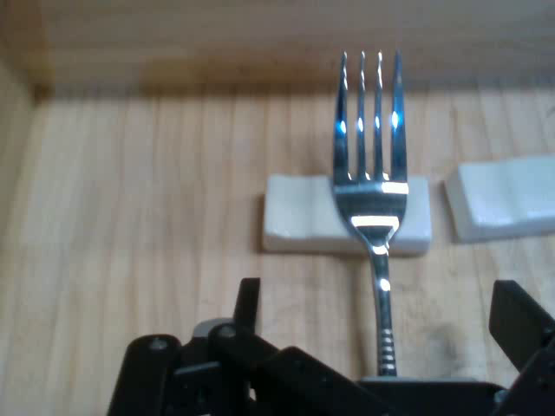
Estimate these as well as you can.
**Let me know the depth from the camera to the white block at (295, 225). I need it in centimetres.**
Roughly 22.7 cm

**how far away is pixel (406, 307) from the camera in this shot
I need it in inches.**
Roughly 8.9 in

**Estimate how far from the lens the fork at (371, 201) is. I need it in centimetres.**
Roughly 22.6 cm

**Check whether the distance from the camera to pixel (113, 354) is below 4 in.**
No

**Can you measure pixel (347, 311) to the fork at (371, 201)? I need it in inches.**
Roughly 1.9 in

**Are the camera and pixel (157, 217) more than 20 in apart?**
No

